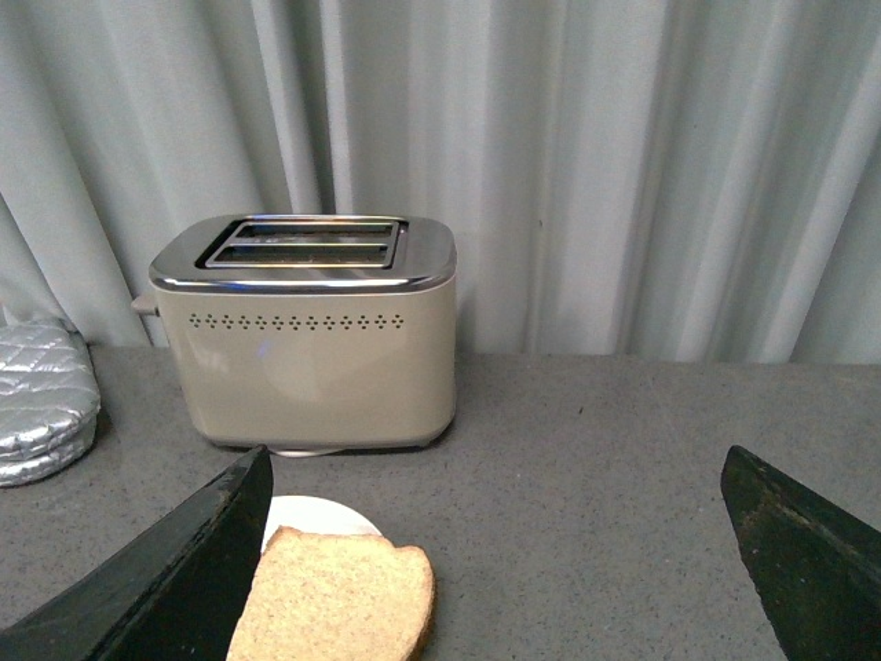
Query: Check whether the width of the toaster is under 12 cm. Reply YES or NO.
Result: NO
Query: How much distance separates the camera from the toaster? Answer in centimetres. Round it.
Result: The toaster sits about 42 cm away.
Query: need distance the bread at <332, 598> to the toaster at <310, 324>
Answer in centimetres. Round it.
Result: ~20 cm
